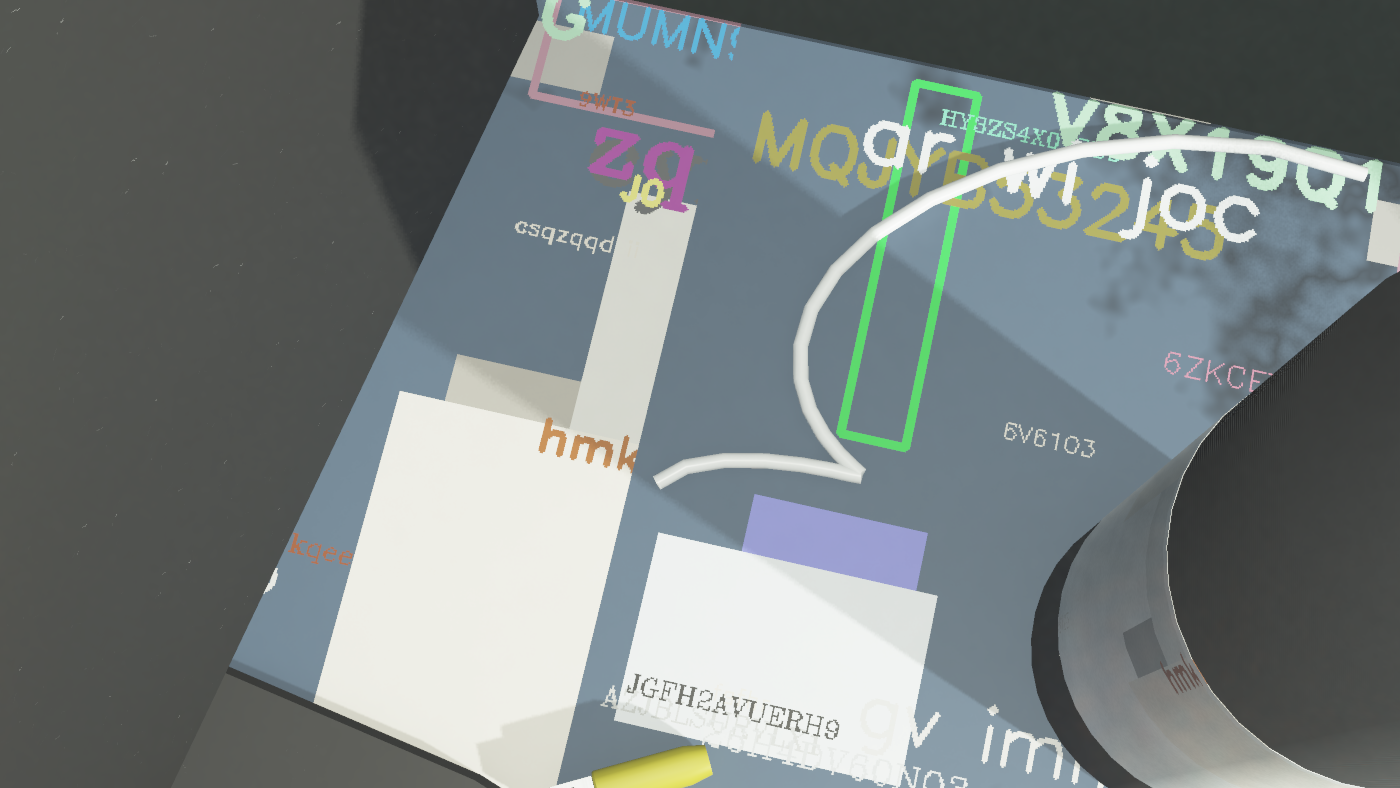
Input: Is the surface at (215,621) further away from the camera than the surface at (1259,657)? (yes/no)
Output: Yes
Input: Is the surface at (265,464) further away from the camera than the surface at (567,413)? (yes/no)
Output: No
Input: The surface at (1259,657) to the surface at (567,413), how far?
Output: 25.4 centimeters
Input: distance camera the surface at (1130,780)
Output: 48.7 centimeters
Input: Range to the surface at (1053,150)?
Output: 56.0 centimeters
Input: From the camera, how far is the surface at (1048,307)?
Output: 55.2 centimeters
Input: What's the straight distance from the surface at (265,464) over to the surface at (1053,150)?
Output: 26.7 centimeters
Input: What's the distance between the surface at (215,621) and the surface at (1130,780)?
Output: 23.7 centimeters
